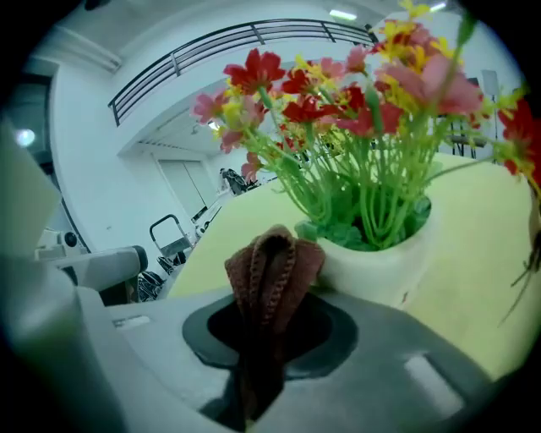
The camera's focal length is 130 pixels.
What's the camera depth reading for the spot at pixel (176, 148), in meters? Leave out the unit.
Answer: 3.27
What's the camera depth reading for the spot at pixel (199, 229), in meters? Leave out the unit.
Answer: 2.96
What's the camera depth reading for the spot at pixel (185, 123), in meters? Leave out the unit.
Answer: 2.24
